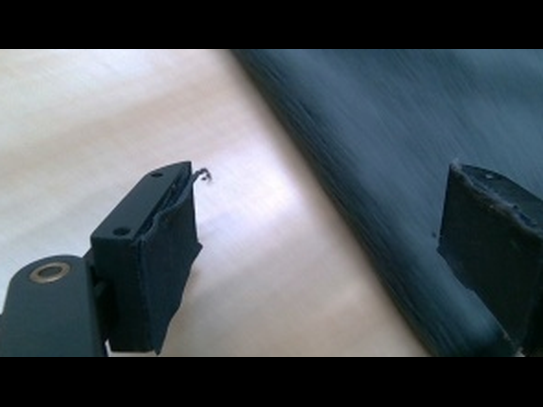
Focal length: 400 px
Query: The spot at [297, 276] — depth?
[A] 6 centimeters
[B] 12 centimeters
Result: B
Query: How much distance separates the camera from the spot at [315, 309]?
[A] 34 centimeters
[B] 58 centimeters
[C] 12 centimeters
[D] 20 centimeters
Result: C
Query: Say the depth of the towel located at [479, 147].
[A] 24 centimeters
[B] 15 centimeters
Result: B
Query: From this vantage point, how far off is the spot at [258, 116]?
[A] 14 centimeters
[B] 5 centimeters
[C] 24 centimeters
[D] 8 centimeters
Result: A
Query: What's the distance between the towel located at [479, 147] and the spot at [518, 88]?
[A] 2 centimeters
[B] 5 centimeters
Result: B
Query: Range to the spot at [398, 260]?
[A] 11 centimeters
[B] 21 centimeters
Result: A
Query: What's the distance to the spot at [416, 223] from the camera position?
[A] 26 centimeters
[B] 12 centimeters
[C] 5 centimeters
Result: B
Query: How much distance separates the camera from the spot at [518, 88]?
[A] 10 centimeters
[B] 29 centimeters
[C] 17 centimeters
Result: C
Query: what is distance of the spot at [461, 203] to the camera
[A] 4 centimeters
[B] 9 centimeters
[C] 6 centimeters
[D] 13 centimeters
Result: B
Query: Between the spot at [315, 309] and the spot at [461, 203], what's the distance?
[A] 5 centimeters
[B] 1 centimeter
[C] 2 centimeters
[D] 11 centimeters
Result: A
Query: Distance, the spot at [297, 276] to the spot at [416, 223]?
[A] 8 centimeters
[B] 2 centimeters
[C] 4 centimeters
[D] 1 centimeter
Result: C
